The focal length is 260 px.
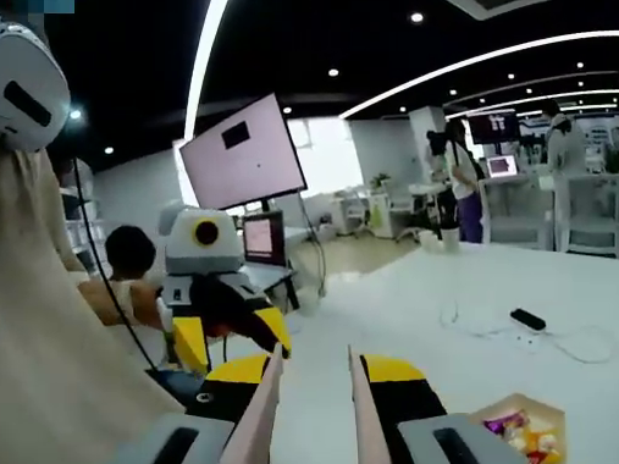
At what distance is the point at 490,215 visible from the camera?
1.479m

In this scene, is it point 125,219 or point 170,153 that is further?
point 170,153

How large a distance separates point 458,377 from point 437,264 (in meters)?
0.631

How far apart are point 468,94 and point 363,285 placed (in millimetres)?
5824

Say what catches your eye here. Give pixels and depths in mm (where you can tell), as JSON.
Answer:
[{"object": "tray", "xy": [521, 435]}, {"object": "tabletop", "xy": [434, 313], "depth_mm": 653}]

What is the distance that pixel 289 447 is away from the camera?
0.343 meters

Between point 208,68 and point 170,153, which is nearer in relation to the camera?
point 208,68

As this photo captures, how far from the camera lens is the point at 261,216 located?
1091mm

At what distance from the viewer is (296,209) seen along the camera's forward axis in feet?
16.577

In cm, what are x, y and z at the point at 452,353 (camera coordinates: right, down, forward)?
(32.1, 27.4, 47.2)

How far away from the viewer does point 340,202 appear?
4.875m

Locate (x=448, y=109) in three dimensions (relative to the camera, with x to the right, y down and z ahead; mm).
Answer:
(3536, -3167, 5382)

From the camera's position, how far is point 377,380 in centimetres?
8.0

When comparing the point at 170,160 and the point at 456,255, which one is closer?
the point at 456,255

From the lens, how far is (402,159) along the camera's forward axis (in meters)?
5.902

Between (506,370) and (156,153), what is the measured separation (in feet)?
16.204

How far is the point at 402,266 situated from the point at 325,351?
1.881 feet

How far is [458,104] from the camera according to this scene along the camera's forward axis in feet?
16.821
